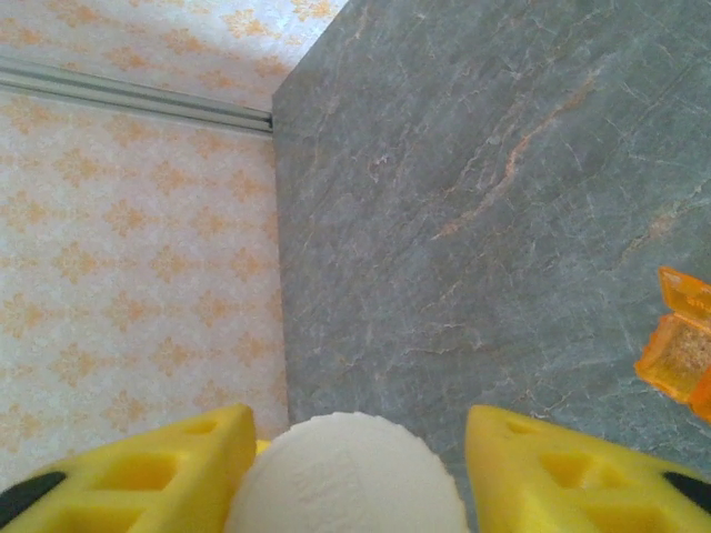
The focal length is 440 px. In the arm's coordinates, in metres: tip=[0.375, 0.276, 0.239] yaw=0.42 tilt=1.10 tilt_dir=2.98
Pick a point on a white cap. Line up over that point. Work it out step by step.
White cap: pixel (344, 479)
Going straight down, the gripper lands at: (361, 426)
Gap right in the image ≈ 0.015 m (measured parallel to the ground, though from here the point appears left of the landing spot)
Gap up in the image ≈ -0.003 m
Image right, in the arm's axes = (cos(yaw), sin(yaw)) = (cos(0.42), sin(0.42)) = (0.913, 0.408)
Image up, in the arm's axes = (-sin(yaw), cos(yaw)) = (-0.408, 0.913)
Move = gap right × image right + gap up × image up = 0.015 × (0.913, 0.408) + (-0.003) × (-0.408, 0.913) = (0.015, 0.003) m
Target = tip + move = (0.375, 0.276) + (0.015, 0.003) = (0.390, 0.279) m
Distance to move = √(0.015² + 0.003²) = 0.015 m
Lined up before the move (within 0.02 m)? 0.015 < 0.02, so yes
